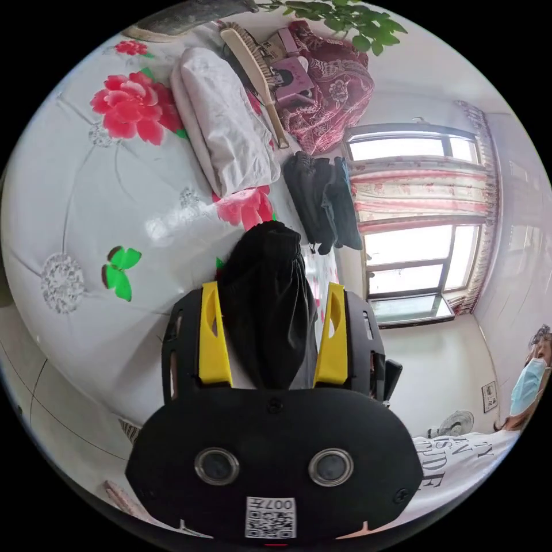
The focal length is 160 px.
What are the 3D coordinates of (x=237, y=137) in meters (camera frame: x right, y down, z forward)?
(-0.069, -0.237, 0.201)

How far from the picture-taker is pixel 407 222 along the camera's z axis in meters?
1.683

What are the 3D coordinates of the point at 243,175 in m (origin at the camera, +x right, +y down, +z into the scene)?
(-0.063, -0.186, 0.247)

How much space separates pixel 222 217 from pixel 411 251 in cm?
307.0

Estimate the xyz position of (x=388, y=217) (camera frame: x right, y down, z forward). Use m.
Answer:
(1.485, -0.856, 1.794)

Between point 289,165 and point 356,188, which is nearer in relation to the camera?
point 289,165

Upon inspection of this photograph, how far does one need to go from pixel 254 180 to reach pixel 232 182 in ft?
0.265

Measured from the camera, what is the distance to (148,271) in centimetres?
12.2

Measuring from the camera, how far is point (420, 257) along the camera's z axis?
2156mm

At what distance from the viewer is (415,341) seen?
7.072ft

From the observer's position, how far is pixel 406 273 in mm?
2414

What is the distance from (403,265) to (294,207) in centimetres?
274.9

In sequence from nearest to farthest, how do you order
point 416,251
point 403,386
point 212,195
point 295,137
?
1. point 212,195
2. point 295,137
3. point 403,386
4. point 416,251

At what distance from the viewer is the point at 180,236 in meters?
0.162

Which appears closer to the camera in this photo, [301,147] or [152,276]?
[152,276]

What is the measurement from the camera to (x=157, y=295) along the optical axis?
5.05 inches

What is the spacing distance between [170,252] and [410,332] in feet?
11.531

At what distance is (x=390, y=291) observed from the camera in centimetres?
271.9

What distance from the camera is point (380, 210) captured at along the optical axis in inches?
70.68

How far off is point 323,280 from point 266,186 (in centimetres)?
82.4

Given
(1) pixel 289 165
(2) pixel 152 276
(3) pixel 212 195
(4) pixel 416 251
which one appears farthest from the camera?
(4) pixel 416 251

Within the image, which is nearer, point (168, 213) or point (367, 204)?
point (168, 213)

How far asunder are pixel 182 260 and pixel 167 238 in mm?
30
